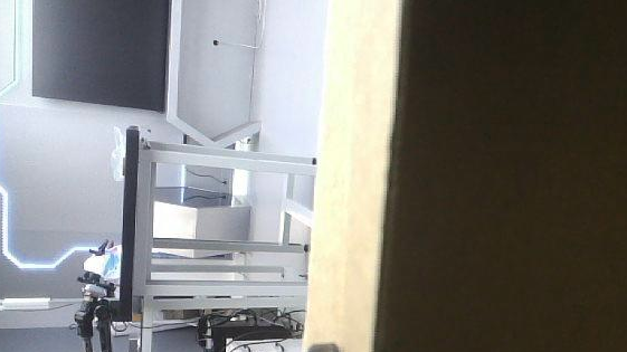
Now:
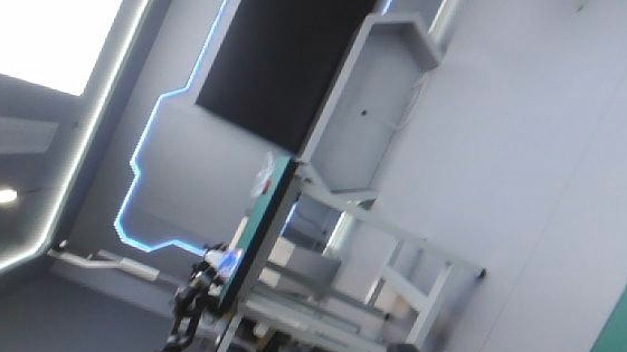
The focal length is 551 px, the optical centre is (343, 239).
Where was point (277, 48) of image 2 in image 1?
[93, 5]
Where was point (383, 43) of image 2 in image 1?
out of view
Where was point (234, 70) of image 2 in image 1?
[57, 45]
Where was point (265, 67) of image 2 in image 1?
[89, 30]
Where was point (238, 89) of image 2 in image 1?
[71, 64]
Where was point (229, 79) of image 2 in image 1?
[56, 57]
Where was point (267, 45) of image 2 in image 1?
[81, 5]
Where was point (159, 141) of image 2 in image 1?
[11, 149]
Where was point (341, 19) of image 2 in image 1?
out of view
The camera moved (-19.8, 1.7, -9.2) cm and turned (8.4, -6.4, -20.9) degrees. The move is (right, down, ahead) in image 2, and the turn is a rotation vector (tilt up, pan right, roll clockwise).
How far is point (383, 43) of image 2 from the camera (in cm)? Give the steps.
Match in image 1: out of view, so can't triangulate
Depth: about 437.5 cm
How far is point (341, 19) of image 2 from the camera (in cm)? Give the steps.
Match in image 1: out of view, so can't triangulate
Depth: about 445.3 cm
